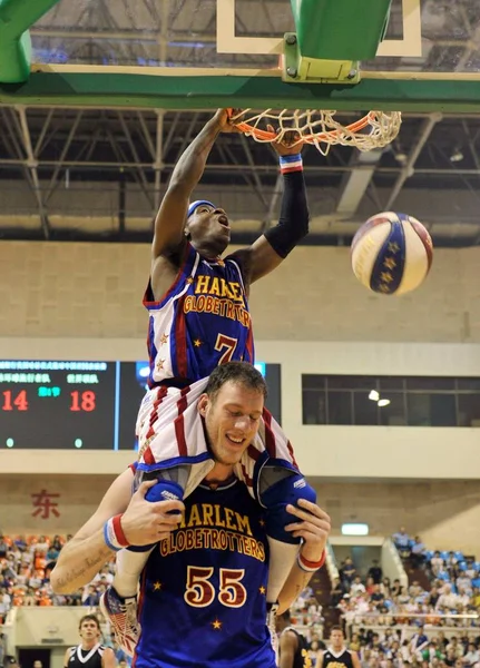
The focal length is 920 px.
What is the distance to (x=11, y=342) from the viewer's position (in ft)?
79.8

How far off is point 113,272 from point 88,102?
76.7 ft

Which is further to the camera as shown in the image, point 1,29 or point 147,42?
point 147,42

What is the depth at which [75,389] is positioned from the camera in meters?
23.1

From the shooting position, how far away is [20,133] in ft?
73.5

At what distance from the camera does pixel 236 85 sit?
3.82 metres

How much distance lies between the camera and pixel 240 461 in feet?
12.9

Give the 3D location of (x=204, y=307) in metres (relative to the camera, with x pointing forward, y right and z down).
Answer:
(4.33, -0.17, -0.12)

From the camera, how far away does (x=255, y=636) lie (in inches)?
146

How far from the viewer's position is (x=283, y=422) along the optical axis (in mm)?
24625

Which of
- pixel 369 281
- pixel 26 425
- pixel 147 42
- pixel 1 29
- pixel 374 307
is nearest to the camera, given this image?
pixel 1 29

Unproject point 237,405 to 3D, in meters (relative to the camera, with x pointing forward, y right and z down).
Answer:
(3.59, -0.01, 0.28)

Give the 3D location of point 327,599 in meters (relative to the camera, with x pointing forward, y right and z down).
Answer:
(23.50, 2.24, 6.76)

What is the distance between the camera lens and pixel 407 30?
3758 mm

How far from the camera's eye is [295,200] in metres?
5.05

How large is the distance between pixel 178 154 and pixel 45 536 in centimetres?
1125

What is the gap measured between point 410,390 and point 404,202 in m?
5.71

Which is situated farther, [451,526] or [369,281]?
[451,526]

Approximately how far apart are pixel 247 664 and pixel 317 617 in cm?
1808

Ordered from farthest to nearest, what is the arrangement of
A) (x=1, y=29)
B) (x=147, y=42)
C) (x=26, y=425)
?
(x=26, y=425), (x=147, y=42), (x=1, y=29)

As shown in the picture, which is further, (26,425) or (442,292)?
(442,292)

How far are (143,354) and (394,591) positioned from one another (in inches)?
350

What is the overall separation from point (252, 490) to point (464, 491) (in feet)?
78.1
